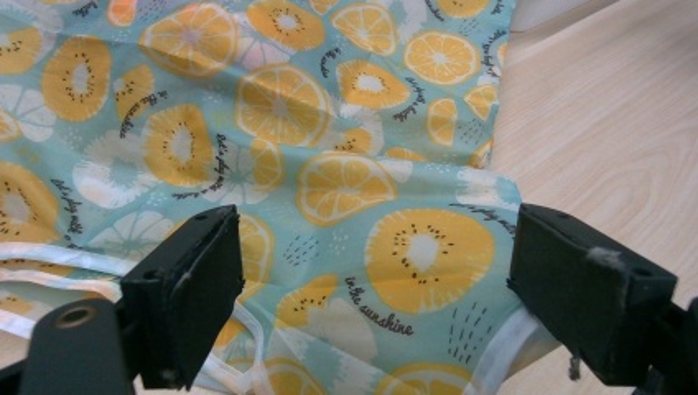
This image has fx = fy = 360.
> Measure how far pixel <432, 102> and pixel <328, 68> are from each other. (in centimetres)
6.9 cm
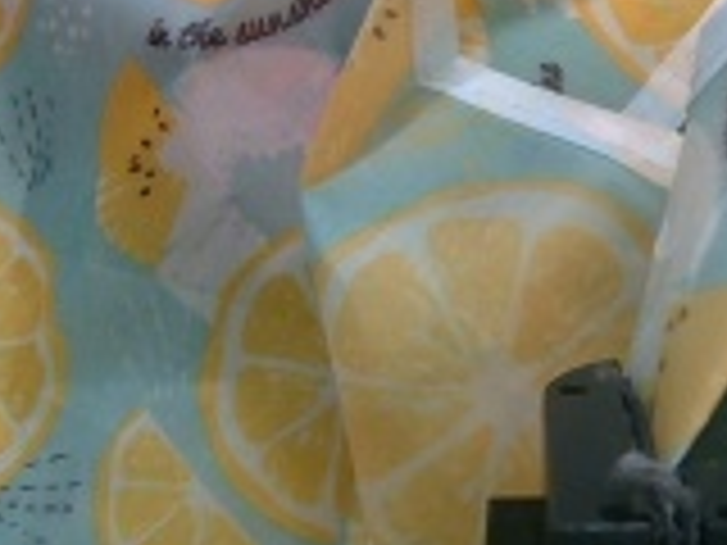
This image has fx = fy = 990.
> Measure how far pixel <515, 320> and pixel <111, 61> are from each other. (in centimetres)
8.4 cm
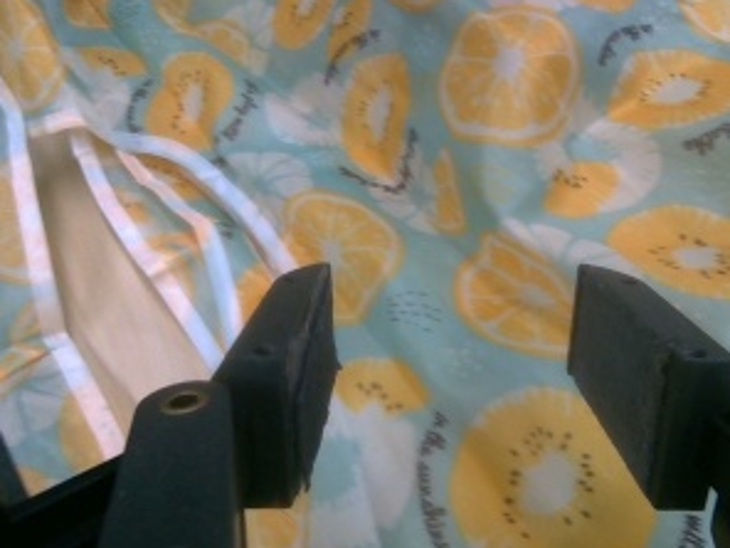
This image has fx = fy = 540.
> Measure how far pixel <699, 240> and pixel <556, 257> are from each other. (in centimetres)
4.4 cm
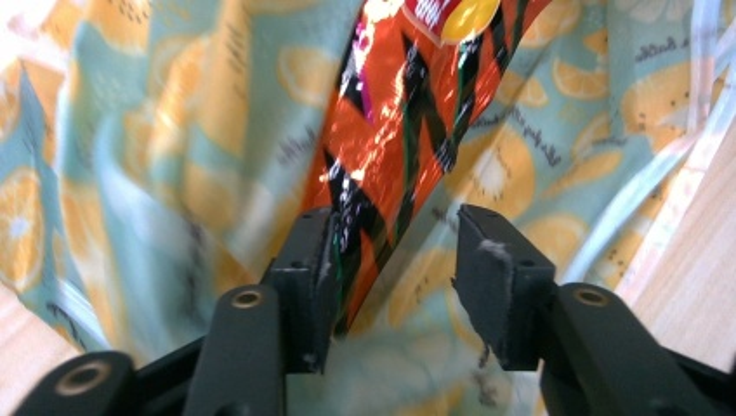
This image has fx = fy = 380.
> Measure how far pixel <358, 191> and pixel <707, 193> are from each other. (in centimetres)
14.9 cm
